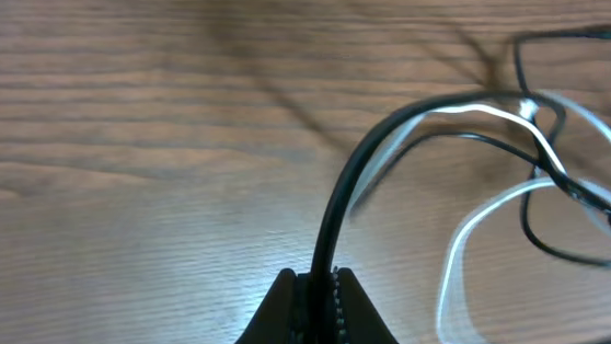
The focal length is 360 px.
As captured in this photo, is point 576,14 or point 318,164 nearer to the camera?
point 318,164

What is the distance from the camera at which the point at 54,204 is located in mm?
223

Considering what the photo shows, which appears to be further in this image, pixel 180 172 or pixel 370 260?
pixel 370 260

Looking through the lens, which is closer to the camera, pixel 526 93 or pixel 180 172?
pixel 180 172

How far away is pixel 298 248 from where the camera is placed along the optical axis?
0.25m

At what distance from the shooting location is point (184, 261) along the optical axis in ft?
0.78

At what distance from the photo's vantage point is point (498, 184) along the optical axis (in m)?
0.27

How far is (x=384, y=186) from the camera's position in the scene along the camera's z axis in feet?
0.83

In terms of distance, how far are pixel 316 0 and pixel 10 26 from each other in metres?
0.19

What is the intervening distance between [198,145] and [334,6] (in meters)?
0.13

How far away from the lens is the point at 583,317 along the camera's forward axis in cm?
28.8

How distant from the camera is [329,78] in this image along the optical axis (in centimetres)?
24.3

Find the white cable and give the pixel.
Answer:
(460, 253)

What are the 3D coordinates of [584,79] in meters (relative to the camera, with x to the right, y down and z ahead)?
(0.224, -0.074, 0.273)

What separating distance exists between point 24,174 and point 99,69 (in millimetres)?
78

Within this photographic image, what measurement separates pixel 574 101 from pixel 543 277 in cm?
14.4

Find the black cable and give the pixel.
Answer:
(342, 195)

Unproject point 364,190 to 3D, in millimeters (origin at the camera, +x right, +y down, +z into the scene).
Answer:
(42, 13, 252)

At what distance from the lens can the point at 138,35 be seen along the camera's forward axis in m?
0.22
